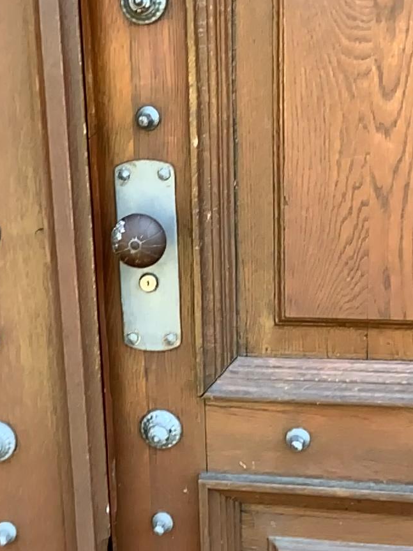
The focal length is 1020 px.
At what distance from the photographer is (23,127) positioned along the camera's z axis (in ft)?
4.30

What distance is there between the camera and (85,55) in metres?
1.32

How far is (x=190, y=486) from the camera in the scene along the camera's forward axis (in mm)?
1501

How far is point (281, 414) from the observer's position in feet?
4.75

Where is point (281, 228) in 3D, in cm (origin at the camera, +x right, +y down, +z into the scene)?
(10, -6, 139)

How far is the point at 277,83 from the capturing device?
134cm

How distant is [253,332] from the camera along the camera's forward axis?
4.73 feet

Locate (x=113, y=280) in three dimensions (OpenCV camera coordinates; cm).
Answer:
(-13, 1, 144)

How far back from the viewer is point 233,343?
1445mm

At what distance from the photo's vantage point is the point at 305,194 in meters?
1.37

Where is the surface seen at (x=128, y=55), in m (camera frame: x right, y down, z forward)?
(-0.10, -0.29, 1.35)

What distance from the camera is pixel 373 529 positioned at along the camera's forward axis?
149 centimetres
